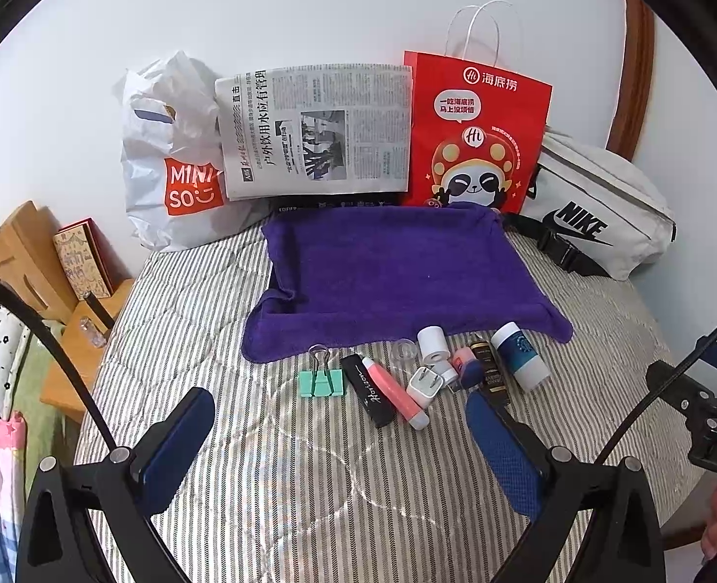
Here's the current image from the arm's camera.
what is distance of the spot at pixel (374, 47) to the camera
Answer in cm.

36.3 centimetres

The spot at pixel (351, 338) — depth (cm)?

31.0 centimetres

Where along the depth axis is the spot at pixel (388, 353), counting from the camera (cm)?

31.3 centimetres

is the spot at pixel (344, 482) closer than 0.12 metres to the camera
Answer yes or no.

no

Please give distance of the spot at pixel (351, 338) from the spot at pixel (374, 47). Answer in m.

0.446 metres

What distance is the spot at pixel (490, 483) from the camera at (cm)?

21.2 centimetres

